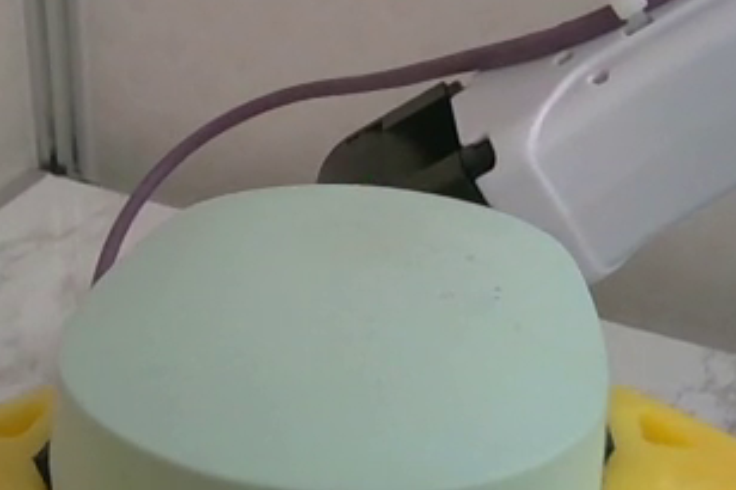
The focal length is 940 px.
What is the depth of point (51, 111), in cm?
87.9
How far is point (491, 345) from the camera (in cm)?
7.1
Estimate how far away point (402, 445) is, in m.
0.06
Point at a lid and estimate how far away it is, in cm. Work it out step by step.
Position in the image: (333, 393)
Opposite edges: (63, 402), (605, 402)
Size in the image = 605 - 63 = 542 px
Physical size ≈ 3.9 cm
Distance from the camera = focal length * physical size / size in the image = 940 * 3.9 / 542 = 6.8 cm
